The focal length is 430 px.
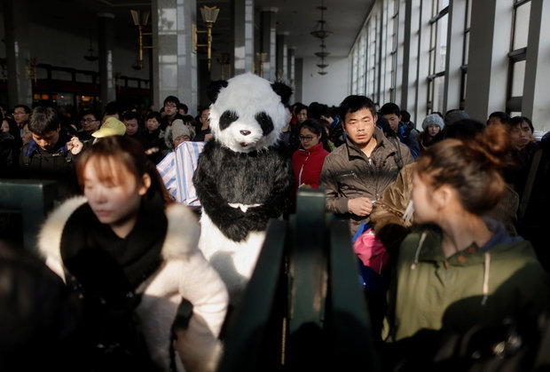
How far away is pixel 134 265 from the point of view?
1435 millimetres

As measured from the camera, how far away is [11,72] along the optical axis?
12.5m

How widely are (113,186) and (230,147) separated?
48.4 inches

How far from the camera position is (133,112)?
5.47m

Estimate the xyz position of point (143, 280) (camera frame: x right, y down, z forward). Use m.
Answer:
(-0.45, 0.32, 1.47)

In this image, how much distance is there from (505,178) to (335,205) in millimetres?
1112

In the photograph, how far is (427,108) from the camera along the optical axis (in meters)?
12.7

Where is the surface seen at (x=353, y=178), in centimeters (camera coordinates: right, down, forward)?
(48, -5, 262)

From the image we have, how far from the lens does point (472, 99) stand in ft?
25.9

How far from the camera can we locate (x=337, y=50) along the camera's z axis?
108 ft

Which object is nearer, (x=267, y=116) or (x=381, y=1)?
(x=267, y=116)

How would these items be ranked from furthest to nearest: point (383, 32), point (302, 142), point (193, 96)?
point (383, 32) → point (193, 96) → point (302, 142)

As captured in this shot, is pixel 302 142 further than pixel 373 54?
No

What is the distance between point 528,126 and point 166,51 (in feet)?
20.6

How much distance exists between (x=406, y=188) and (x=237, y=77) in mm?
1415

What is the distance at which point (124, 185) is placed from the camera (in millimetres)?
1461

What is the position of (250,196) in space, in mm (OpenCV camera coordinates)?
(-145, 63, 2545)

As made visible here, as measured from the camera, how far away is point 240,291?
2369mm

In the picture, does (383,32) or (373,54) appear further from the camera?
(373,54)

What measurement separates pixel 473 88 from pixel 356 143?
6.26m

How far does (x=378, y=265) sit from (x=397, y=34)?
1494cm

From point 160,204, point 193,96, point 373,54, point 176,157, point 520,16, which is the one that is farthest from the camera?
point 373,54

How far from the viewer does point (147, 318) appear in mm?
1540
